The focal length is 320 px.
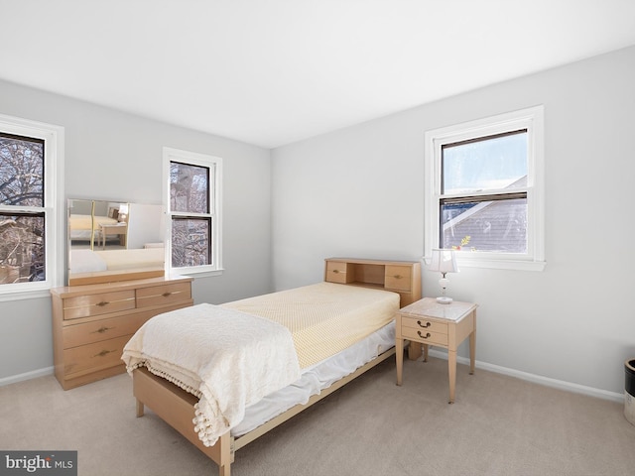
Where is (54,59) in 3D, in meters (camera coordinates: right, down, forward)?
(-2.00, -1.36, 2.46)

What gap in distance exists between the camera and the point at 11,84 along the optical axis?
2797mm

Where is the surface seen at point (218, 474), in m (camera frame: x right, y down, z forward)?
(-0.53, 1.27, 1.74)

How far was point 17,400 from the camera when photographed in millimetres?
2504

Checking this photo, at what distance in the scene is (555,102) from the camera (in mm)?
2668

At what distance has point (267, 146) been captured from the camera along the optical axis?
16.0 feet

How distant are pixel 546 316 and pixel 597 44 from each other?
6.91 feet

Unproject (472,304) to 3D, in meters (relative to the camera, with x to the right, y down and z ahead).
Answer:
(1.40, 0.60, 2.91)

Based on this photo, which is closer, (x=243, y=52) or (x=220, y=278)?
(x=243, y=52)

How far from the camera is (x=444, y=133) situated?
326cm

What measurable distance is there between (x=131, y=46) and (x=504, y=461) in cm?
356

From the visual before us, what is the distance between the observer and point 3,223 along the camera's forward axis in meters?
2.87

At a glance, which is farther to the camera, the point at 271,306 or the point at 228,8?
the point at 271,306

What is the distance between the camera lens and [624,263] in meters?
2.41

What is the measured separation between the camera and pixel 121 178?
347cm

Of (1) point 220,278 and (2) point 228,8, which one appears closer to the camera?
(2) point 228,8

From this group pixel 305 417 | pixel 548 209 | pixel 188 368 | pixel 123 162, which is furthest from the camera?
pixel 123 162

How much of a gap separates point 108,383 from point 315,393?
1913mm

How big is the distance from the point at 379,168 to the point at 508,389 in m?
2.49

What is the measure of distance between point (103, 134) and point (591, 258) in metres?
4.59

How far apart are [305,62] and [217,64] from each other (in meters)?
0.70

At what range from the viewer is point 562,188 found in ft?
8.67

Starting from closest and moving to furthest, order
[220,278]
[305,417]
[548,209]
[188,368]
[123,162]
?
[188,368]
[305,417]
[548,209]
[123,162]
[220,278]
